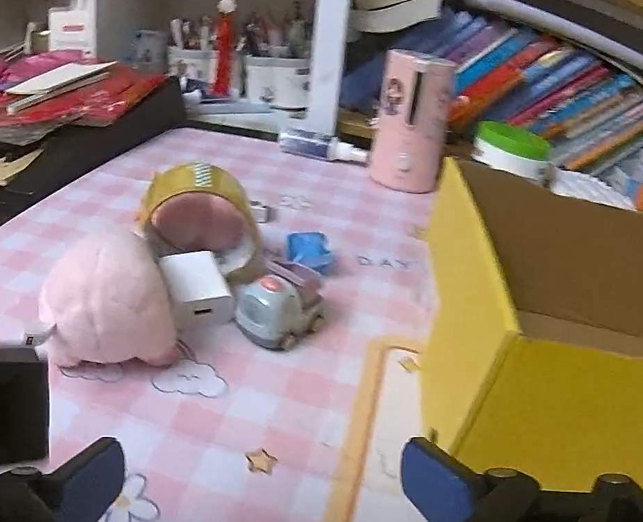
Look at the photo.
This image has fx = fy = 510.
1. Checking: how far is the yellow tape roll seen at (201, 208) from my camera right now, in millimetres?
It's roughly 399mm from the lens.
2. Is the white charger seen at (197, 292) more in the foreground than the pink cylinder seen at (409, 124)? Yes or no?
yes
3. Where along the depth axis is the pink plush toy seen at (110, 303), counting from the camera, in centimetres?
Its depth is about 26.3cm.
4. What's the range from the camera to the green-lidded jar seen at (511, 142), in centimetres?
56.1cm or so.
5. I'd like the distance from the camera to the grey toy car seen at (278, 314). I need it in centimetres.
The depth is 32.6cm.
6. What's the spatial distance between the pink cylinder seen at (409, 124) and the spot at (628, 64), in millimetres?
Looks like 376mm.
